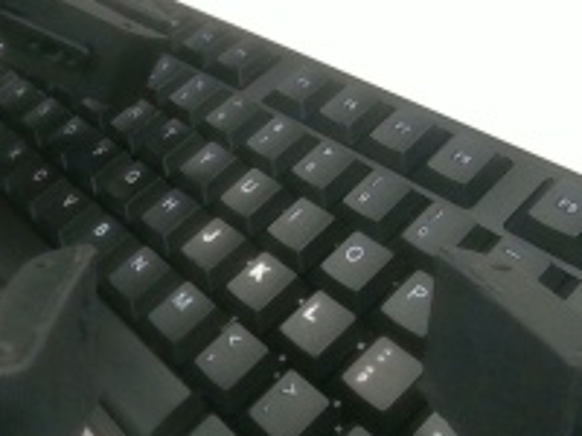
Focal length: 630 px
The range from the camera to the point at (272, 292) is sixteen centimetres.
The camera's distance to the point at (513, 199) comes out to seventeen centimetres.
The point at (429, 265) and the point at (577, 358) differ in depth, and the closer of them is the point at (577, 358).
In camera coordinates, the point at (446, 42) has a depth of twenty-four centimetres.
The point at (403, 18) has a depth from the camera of twenty-five centimetres.
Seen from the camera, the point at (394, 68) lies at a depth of twenty-four centimetres.
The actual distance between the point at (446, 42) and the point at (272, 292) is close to thirteen centimetres.
